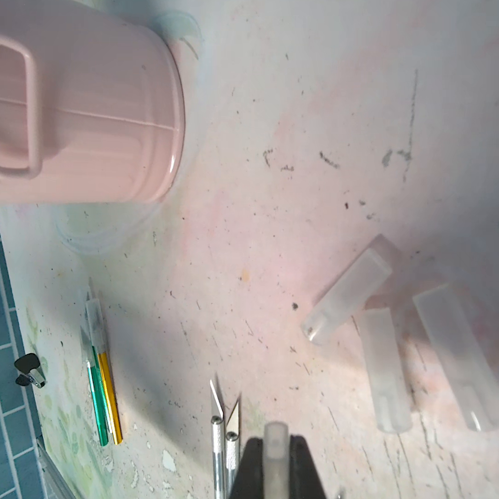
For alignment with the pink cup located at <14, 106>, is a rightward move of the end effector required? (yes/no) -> No.
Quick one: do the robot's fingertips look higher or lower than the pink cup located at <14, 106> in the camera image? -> In the camera image, the robot's fingertips appear lower than the pink cup located at <14, 106>.
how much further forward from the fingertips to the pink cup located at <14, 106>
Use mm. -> Counting only the direction the gripper points, the pink cup located at <14, 106> is ahead of the jaw tips by 62 mm.
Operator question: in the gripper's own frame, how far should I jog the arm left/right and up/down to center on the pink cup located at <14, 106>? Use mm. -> The alignment correction needed for the pink cup located at <14, 106> in the tool frame is 93 mm left and 88 mm up.
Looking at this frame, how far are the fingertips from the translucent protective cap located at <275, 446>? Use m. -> The translucent protective cap located at <275, 446> is located 0.010 m from the end effector's fingertips.
